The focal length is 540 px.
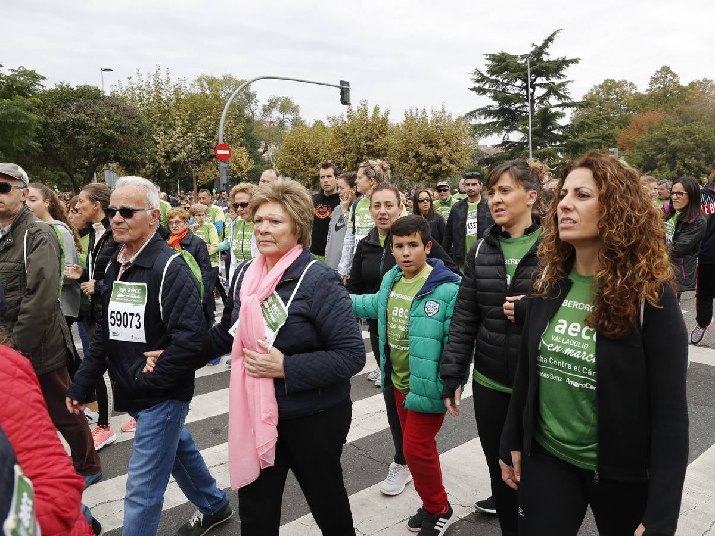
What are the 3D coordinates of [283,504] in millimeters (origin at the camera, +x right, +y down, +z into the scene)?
(-508, 1621, 3687)

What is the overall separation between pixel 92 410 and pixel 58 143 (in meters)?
24.6

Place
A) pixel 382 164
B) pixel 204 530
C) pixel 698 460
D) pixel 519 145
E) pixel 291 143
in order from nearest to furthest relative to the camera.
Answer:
pixel 204 530 < pixel 698 460 < pixel 382 164 < pixel 291 143 < pixel 519 145

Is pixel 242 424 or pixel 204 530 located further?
pixel 204 530

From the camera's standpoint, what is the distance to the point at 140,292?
277cm

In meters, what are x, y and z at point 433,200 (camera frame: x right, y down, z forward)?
(1.58, -1.41, 11.26)

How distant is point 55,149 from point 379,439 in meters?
27.2

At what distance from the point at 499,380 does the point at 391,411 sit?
1193 mm

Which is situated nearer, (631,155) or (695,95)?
(631,155)

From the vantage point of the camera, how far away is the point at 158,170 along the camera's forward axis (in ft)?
95.9

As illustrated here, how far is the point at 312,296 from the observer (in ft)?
8.22

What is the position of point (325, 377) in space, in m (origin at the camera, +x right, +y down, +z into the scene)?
(-0.15, 0.49, 2.44)

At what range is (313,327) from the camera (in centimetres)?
252

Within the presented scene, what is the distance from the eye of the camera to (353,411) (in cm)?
538

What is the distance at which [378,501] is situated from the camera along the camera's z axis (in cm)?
373

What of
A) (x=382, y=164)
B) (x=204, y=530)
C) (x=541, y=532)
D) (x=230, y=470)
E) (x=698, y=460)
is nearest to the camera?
(x=541, y=532)

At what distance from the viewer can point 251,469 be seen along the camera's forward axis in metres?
2.46

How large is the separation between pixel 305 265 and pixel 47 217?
10.8ft

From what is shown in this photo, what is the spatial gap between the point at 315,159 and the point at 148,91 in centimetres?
1022

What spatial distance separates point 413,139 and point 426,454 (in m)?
25.9

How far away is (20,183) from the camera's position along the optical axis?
3.82m

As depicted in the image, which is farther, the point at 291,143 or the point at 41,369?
the point at 291,143

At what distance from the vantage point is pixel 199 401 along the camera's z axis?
5.78 m
